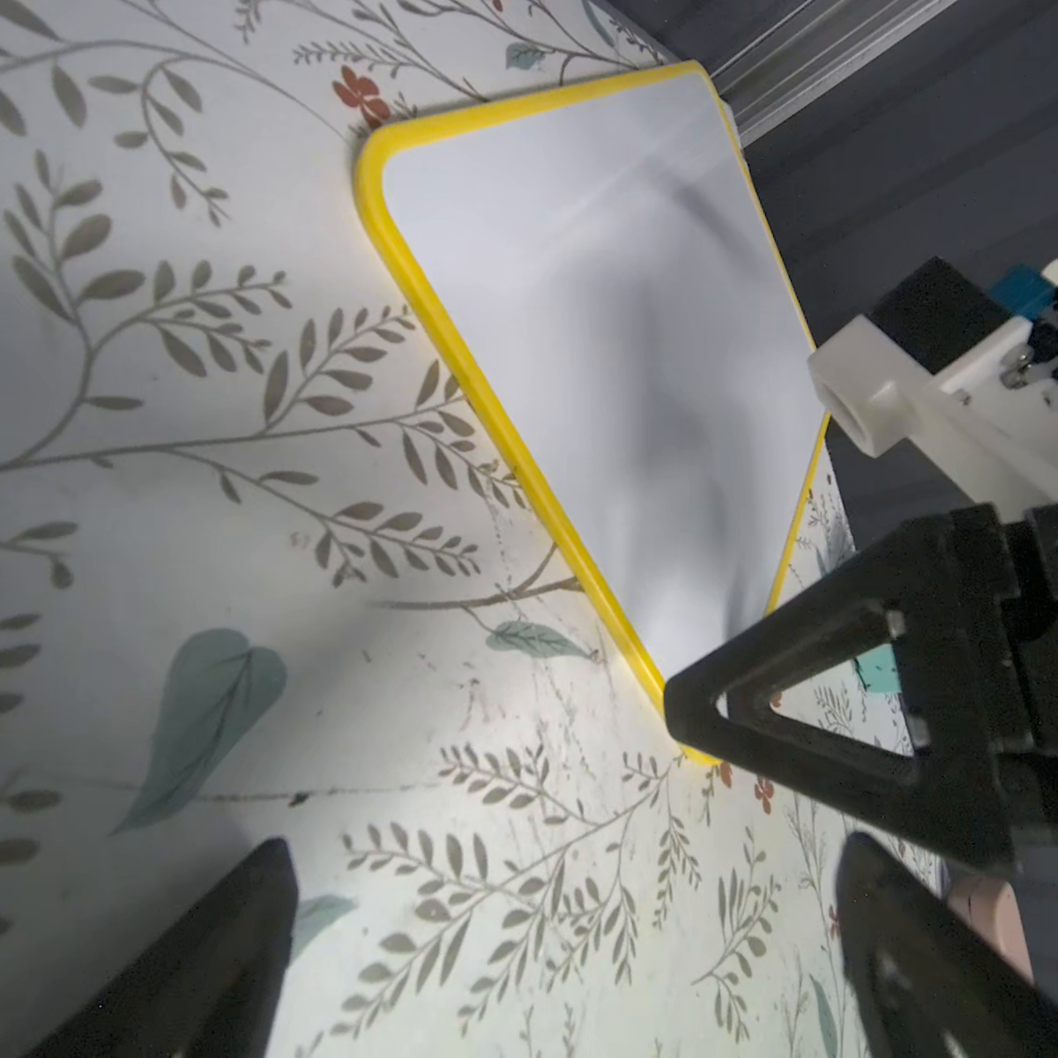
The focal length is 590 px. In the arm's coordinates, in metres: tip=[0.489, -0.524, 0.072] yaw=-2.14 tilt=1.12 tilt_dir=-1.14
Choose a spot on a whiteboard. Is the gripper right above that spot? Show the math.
Whiteboard: at (596, 349)
Where the gripper would land: (407, 848)
Offset right in the image: about 0.055 m
Offset up in the image: about 0.143 m
Image right, in the arm's axes = (cos(yaw), sin(yaw)) = (cos(-2.14), sin(-2.14)) = (-0.539, -0.842)
Image up, in the arm's axes = (-sin(yaw), cos(yaw)) = (0.842, -0.539)
Move = offset right * image right + offset up * image up = 0.055 * (-0.539, -0.842) + 0.143 * (0.842, -0.539) = (0.091, -0.123) m
New position = tip + move = (0.489, -0.524) + (0.091, -0.123) = (0.580, -0.647) m
Length of the move = sqrt(0.091^2 + (-0.123)^2) = 0.153 m
Lined up (within 0.02 m)? 0.153 >= 0.02, so no
